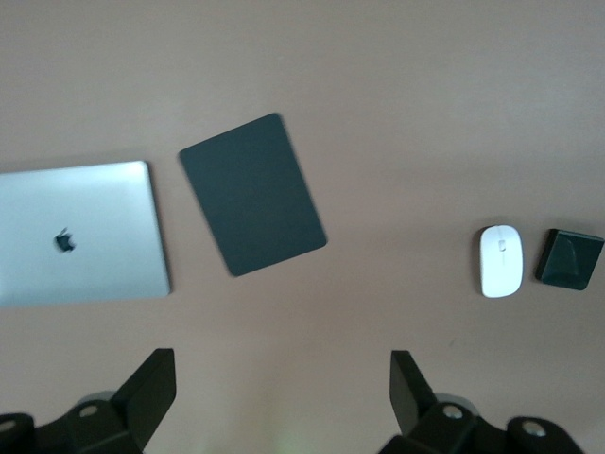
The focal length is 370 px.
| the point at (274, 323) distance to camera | 0.59 m |
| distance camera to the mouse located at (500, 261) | 0.53 m |
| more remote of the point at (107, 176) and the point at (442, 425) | the point at (107, 176) |
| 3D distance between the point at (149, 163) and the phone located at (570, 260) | 0.64 m |
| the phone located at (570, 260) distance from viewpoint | 0.54 m |
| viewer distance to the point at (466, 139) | 0.52 m |
